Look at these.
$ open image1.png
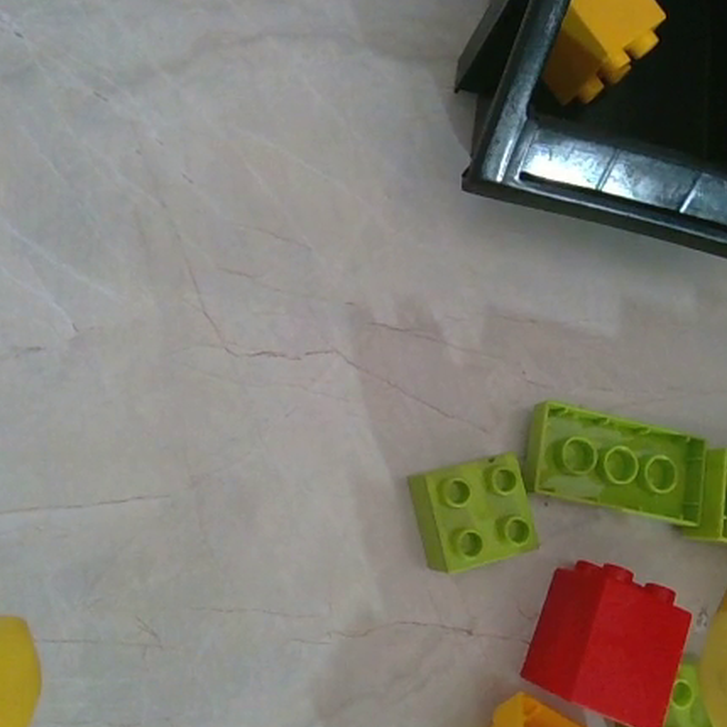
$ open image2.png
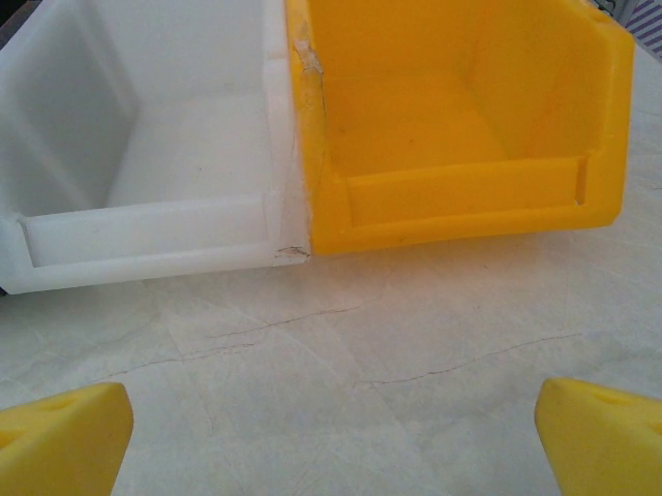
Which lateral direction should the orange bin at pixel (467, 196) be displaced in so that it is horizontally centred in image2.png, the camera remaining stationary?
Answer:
left
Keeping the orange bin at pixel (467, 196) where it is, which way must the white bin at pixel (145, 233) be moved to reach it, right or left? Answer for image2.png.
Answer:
right
